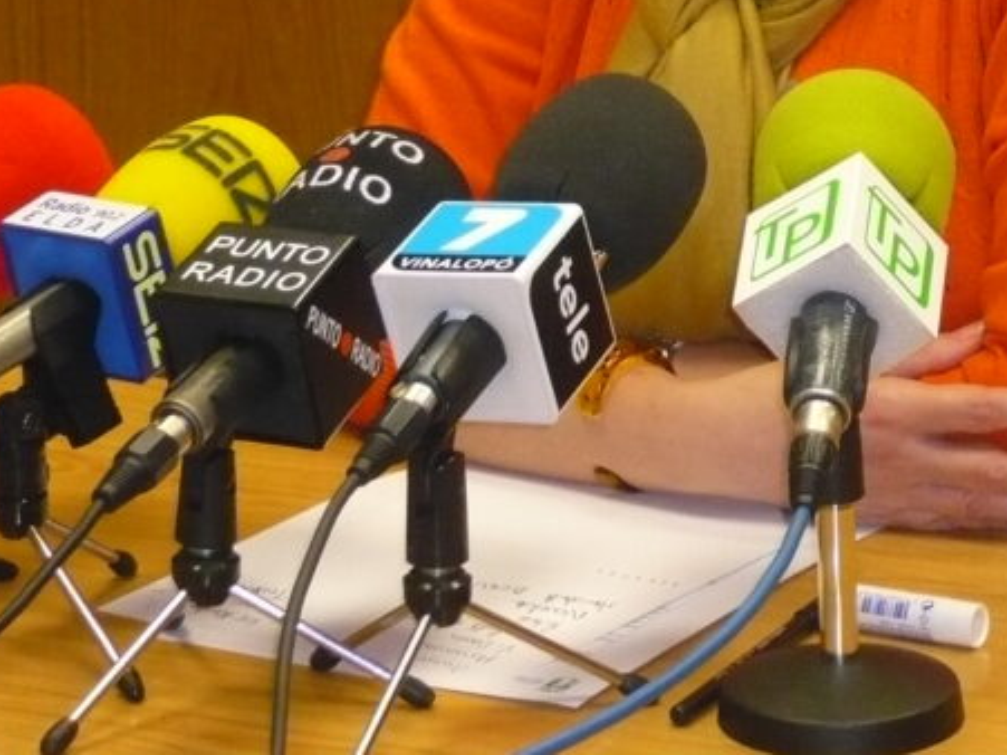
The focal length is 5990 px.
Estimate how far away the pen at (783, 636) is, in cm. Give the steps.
Edges: (672, 725), (819, 611)
True size parallel to the image plane ≈ 7.1 cm
Size in pixels = √((819 − 672)² + (725 − 611)²) = 186 px
Depth = focal length × true size / size in pixels = 5990 × 7.1 / 186 = 228.7 cm
